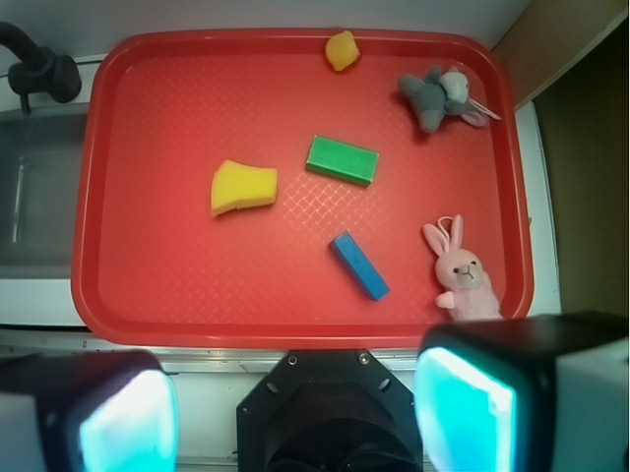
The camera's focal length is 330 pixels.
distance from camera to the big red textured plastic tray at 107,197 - 30.1 cm.
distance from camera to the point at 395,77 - 32.5 cm.
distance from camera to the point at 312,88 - 32.0 cm.
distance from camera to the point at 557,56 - 24.4 cm.
